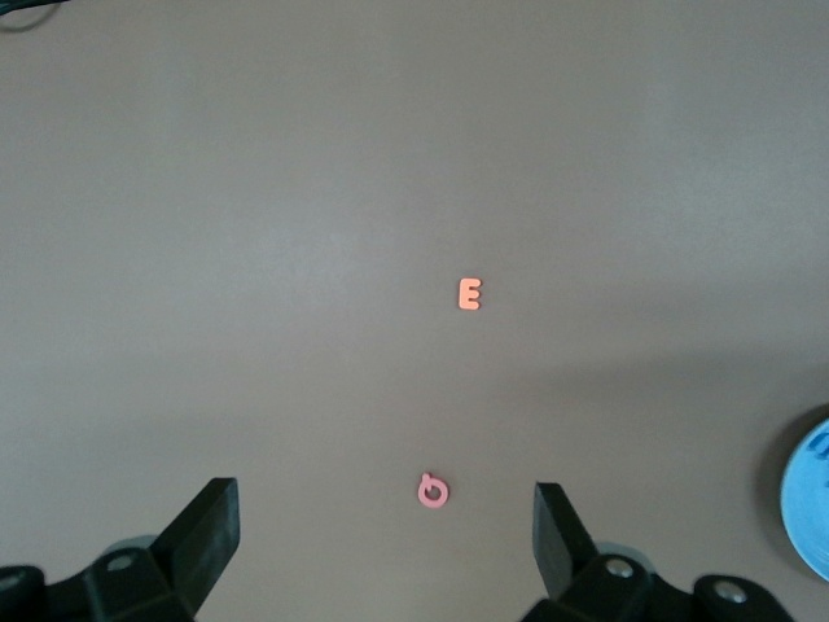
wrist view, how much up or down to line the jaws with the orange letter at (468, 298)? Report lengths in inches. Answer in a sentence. Go 1.9 inches up.
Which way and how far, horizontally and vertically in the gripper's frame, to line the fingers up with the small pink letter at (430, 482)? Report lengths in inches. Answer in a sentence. It's 0.9 inches to the right and 6.0 inches down in the gripper's frame.
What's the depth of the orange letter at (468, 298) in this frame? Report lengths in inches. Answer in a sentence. The depth is 20.7 inches.
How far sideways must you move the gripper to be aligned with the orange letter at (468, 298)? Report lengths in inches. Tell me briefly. Best guess: 2.4 inches to the right.
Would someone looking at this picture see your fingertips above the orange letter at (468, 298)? No.
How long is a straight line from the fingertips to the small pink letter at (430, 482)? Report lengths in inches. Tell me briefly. 15.8 inches.
